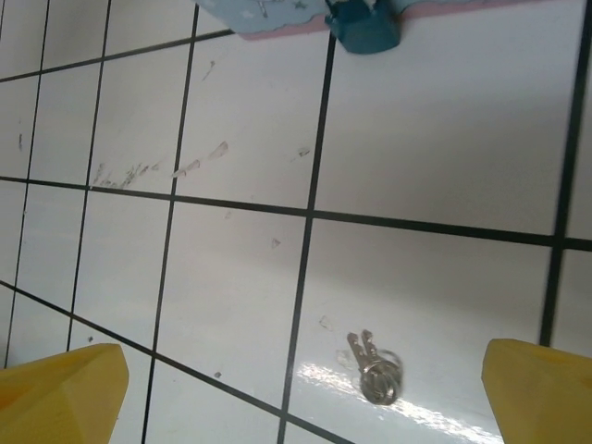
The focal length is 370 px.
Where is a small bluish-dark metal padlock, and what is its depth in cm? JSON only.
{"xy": [363, 28], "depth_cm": 14.7}
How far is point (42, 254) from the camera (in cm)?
31.0
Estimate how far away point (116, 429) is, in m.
0.244
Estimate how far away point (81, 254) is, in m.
0.278
